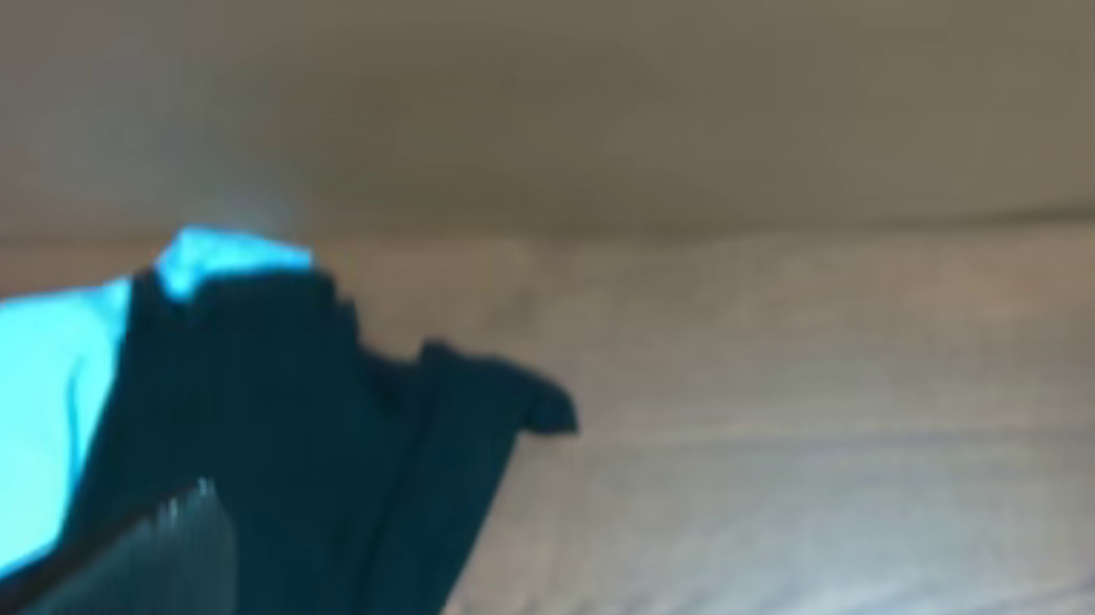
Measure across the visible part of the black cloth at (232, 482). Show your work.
Actual span ≈ 23.4 cm
Opposite edges: (101, 421), (451, 585)
Span in pixels = √((451 − 101)² + (585 − 421)²) = 387 px
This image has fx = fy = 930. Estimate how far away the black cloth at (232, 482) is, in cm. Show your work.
Depth = focal length × actual span / span in pixels = 930 × 23.4 / 387 = 56.2 cm
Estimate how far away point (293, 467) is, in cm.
53.0
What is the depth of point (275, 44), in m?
0.499
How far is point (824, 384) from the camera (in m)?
0.608
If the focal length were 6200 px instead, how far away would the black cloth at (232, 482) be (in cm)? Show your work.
Depth = focal length × actual span / span in pixels = 6200 × 23.4 / 387 = 374.9 cm
